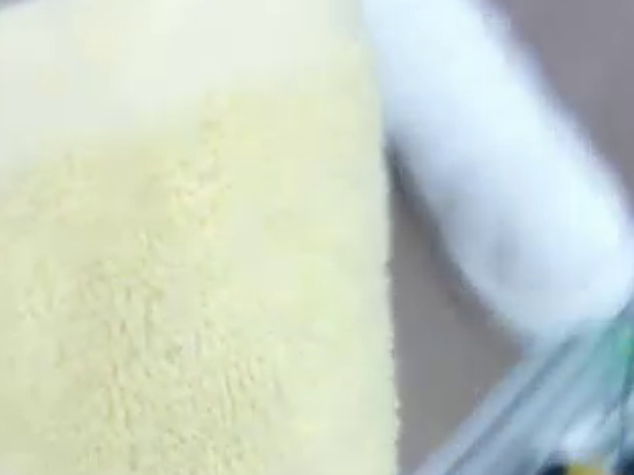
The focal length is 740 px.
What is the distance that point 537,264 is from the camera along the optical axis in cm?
33.3

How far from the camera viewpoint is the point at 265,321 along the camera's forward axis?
0.080 metres

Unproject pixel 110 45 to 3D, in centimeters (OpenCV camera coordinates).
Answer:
(-2.2, -2.1, 7.6)

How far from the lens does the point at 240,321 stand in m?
0.078

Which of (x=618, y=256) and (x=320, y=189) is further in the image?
(x=618, y=256)

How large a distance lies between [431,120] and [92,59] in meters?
0.259

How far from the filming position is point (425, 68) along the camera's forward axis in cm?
31.7

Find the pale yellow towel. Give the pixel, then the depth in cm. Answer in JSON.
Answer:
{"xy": [157, 364], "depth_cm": 7.6}

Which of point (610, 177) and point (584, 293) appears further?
point (610, 177)

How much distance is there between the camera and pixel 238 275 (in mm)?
78

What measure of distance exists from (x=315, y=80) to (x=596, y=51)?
448mm

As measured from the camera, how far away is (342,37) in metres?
0.088

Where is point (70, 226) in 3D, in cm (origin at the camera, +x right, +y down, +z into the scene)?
(-2.6, -0.2, 7.5)

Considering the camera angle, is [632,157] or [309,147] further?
[632,157]

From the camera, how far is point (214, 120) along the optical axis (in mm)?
77

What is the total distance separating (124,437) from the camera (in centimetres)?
7.6

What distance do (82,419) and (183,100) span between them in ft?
0.120
